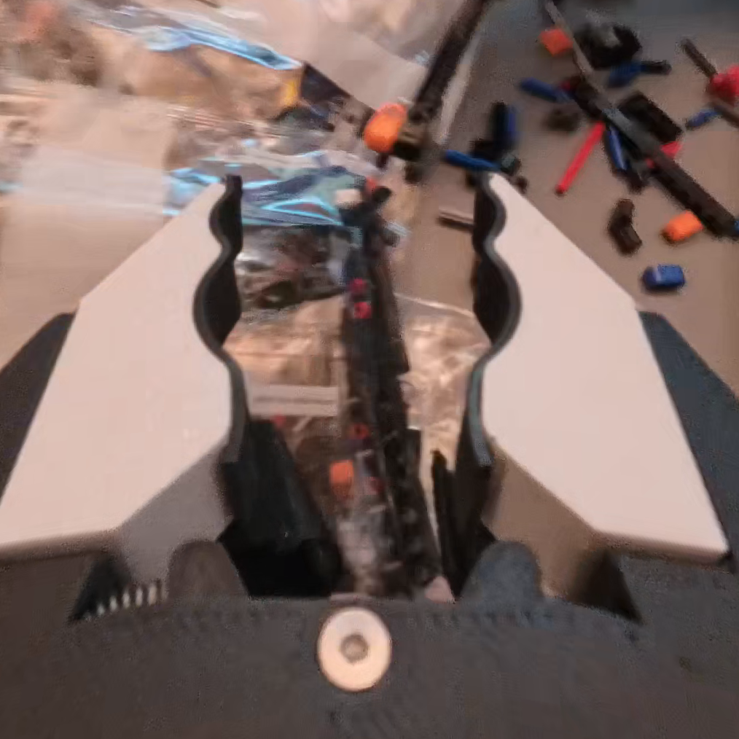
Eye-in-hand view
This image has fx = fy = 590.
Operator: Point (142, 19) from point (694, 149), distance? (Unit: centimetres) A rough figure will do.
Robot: 26 cm
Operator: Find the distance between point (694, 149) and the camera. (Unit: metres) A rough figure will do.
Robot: 0.27 m
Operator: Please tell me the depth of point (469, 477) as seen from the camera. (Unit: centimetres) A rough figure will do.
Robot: 8 cm
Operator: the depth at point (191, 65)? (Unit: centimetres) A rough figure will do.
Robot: 21 cm
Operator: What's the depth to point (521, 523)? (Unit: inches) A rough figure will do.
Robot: 3 in
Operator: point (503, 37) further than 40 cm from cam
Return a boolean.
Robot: false
